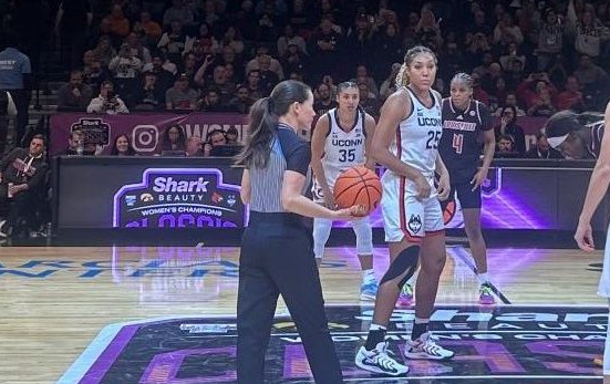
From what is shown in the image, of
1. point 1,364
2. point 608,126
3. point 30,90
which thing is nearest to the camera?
point 608,126

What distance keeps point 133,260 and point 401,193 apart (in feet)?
20.4

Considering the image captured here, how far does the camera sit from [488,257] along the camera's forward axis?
13.5 m

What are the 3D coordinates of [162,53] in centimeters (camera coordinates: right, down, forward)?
(-213, -207, 1789)

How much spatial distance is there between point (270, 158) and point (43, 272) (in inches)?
261

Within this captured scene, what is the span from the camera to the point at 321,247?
37.5ft

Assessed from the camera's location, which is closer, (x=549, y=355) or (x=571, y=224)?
(x=549, y=355)

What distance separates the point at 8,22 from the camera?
18.2 metres

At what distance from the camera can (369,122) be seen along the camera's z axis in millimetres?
9449

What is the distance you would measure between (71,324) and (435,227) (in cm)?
326

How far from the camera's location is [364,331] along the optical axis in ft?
29.1

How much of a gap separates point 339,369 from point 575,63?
43.0 ft

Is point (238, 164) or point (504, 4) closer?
point (238, 164)

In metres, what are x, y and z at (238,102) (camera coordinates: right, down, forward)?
(-0.91, -1.23, 16.41)

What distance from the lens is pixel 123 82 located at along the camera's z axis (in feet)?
55.9

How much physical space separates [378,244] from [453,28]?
5.79 metres

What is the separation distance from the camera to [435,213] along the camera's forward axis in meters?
7.43

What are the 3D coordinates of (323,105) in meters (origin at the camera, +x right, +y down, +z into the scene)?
(0.25, -1.16, 16.08)

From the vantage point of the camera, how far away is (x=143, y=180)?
1493 cm

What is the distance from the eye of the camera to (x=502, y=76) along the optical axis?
1717 centimetres

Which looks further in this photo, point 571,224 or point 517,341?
point 571,224

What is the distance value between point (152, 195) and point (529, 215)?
4744mm

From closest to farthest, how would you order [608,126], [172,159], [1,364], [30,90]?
1. [608,126]
2. [1,364]
3. [172,159]
4. [30,90]
